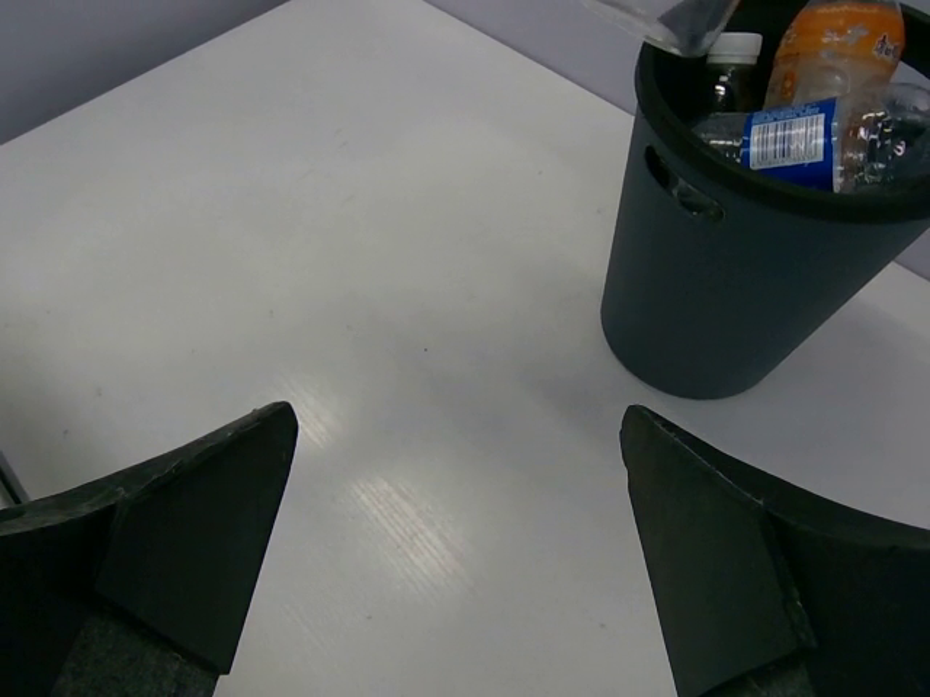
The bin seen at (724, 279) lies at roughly 13.0in from the camera.
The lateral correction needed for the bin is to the right.
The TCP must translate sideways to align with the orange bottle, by 7.9in to the right.
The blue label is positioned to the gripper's right.
